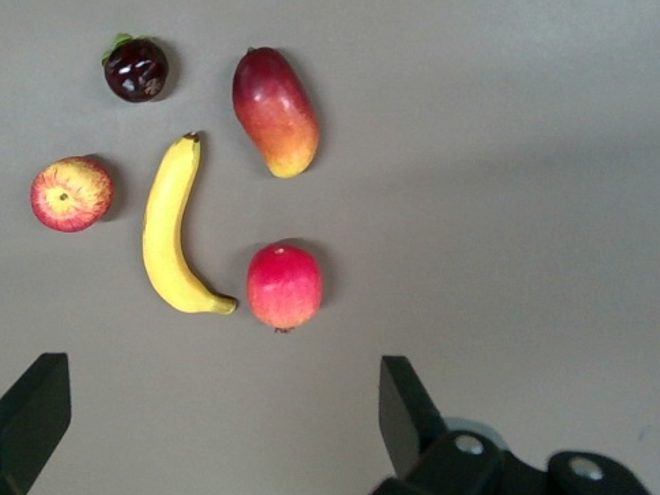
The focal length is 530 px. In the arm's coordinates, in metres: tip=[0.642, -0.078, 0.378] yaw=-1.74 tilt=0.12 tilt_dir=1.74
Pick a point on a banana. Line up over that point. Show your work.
Banana: at (176, 283)
Going straight down, the gripper lands at: (289, 196)
Error right in the image ≈ -0.115 m
Error up in the image ≈ -0.083 m
Image right, in the arm's axes = (cos(yaw), sin(yaw)) = (cos(-1.74), sin(-1.74)) = (-0.168, -0.986)
Image up, in the arm's axes = (-sin(yaw), cos(yaw)) = (0.986, -0.168)
Move = error right · image right + error up · image up = -0.115 · (-0.168, -0.986) + (-0.083) · (0.986, -0.168) = (-0.063, 0.127) m
Target = tip + move = (0.642, -0.078) + (-0.063, 0.127) = (0.579, 0.049) m
Length of the move = √((-0.063)² + 0.127²) = 0.142 m
Lined up already (within 0.02 m)? 0.142 ≥ 0.02, so no
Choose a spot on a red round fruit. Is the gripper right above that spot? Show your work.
Red round fruit: at (285, 279)
Going straight down, the gripper lands at: (289, 196)
Error right in the image ≈ -0.002 m
Error up in the image ≈ -0.067 m
Image right, in the arm's axes = (cos(yaw), sin(yaw)) = (cos(-1.74), sin(-1.74)) = (-0.168, -0.986)
Image up, in the arm's axes = (-sin(yaw), cos(yaw)) = (0.986, -0.168)
Move = error right · image right + error up · image up = -0.002 · (-0.168, -0.986) + (-0.067) · (0.986, -0.168) = (-0.066, 0.013) m
Target = tip + move = (0.642, -0.078) + (-0.066, 0.013) = (0.576, -0.065) m
Length of the move = √((-0.066)² + 0.013²) = 0.067 m
Lined up (within 0.02 m)? 0.067 ≥ 0.02, so no
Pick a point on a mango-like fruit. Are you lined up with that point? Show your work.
Mango-like fruit: at (275, 113)
Going straight down, the gripper lands at: (289, 196)
Error right in the image ≈ -0.008 m
Error up in the image ≈ 0.085 m
Image right, in the arm's axes = (cos(yaw), sin(yaw)) = (cos(-1.74), sin(-1.74)) = (-0.168, -0.986)
Image up, in the arm's axes = (-sin(yaw), cos(yaw)) = (0.986, -0.168)
Move = error right · image right + error up · image up = -0.008 · (-0.168, -0.986) + 0.085 · (0.986, -0.168) = (0.085, -0.006) m
Target = tip + move = (0.642, -0.078) + (0.085, -0.006) = (0.727, -0.084) m
Length of the move = √(0.085² + (-0.006)²) = 0.085 m
Lined up (within 0.02 m)? 0.085 ≥ 0.02, so no
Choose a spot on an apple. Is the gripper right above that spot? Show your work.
Apple: at (72, 192)
Going straight down, the gripper lands at: (289, 196)
Error right in the image ≈ -0.201 m
Error up in the image ≈ 0.015 m
Image right, in the arm's axes = (cos(yaw), sin(yaw)) = (cos(-1.74), sin(-1.74)) = (-0.168, -0.986)
Image up, in the arm's axes = (-sin(yaw), cos(yaw)) = (0.986, -0.168)
Move = error right · image right + error up · image up = -0.201 · (-0.168, -0.986) + 0.015 · (0.986, -0.168) = (0.049, 0.196) m
Target = tip + move = (0.642, -0.078) + (0.049, 0.196) = (0.691, 0.118) m
Length of the move = √(0.049² + 0.196²) = 0.202 m
Lined up (within 0.02 m)? 0.202 ≥ 0.02, so no
